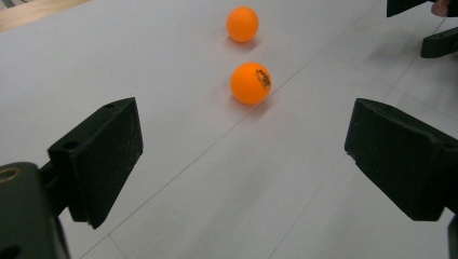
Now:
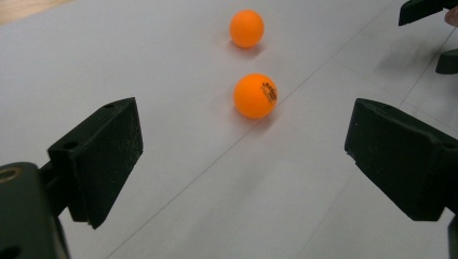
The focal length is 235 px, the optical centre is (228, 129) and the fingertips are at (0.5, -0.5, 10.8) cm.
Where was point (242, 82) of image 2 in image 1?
[238, 71]
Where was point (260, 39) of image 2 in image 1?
[256, 34]
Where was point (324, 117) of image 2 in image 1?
[318, 103]
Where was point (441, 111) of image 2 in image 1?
[430, 96]
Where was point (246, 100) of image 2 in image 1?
[242, 87]
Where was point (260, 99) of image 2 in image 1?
[255, 86]
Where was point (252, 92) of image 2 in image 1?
[247, 79]
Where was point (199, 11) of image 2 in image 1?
[197, 11]
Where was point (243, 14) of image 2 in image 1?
[238, 11]
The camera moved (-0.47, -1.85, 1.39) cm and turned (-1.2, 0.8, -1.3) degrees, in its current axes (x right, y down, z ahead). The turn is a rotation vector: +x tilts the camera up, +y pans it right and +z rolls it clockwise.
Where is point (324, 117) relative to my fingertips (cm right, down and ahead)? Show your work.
Match in image 1: (318, 103)
Lens distortion: small
Corrected for the turn = (318, 103) rotated by (1.2, -0.8, 1.3) degrees = (315, 100)
Shift in y = 100 - 117 = -17 px
Pixels from centre = 100 - 129 = -29 px
Depth = (focal length * move down - pixels from centre * move ahead) / shift = (235 * (-1.85) - (-29) * 1.39) / (-17) = (-434.75 - (-40.31)) / (-17) = -394.44 / (-17) = 23.2 cm
Right of the camera = (x - centre x) * depth / focal length = (324 - 228) * 23.2 / 235 = 9.5 cm
Down from the camera = (y - centre y) * depth / focal length = (117 - 129) * 23.2 / 235 = -1.2 cm
Offset = (right, down, depth) - fingertips = (9.5, -1.2, 23.2) - (0.5, -0.5, 10.8) = (9.0, -0.7, 12.4) cm
Between the fingers? no
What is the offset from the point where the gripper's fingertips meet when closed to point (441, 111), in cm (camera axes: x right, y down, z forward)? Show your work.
Match in image 1: (430, 96)
Lens distortion: small
Corrected for the turn = (430, 96) rotated by (1.2, -0.8, 1.3) degrees = (426, 96)
Shift in x = 426 - 441 = -15 px
Pixels from centre = 426 - 228 = 198 px
Depth = (focal length * move right - pixels from centre * move ahead) / shift = (235 * (-0.47) - 198 * 1.39) / (-15) = (-110.45 - 275.22) / (-15) = -385.67 / (-15) = 25.7 cm
Right of the camera: about 23.5 cm
Down from the camera: about -2.0 cm
Offset = (right, down, depth) - fingertips = (23.5, -2.0, 25.7) - (0.5, -0.5, 10.8) = (23.0, -1.5, 14.9) cm
Between the fingers? no
